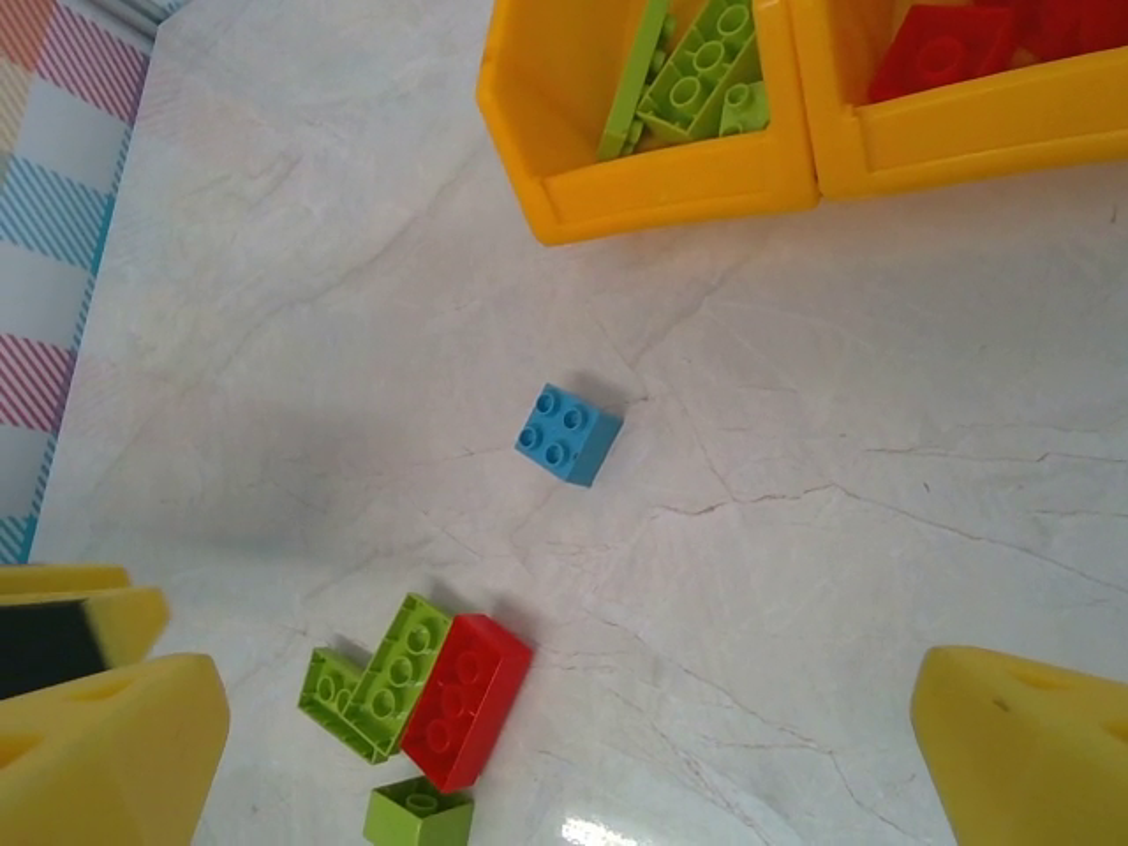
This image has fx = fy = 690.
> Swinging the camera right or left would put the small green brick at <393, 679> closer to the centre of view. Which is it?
left
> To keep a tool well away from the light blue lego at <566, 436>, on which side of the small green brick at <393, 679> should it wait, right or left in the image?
left
